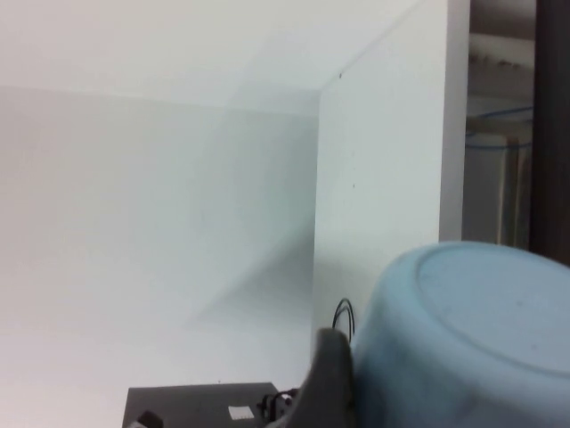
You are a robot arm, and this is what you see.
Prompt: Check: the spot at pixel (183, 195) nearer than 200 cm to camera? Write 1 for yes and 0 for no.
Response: 1

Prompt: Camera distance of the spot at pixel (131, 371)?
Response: around 85.1 cm

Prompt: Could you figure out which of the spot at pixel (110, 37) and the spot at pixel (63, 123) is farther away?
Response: the spot at pixel (63, 123)

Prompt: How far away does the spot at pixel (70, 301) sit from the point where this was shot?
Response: around 82.6 cm

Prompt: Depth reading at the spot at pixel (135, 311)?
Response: around 85.4 cm

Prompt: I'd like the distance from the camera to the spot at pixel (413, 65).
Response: around 61.5 cm

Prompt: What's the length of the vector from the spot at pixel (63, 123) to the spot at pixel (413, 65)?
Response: around 52.4 cm

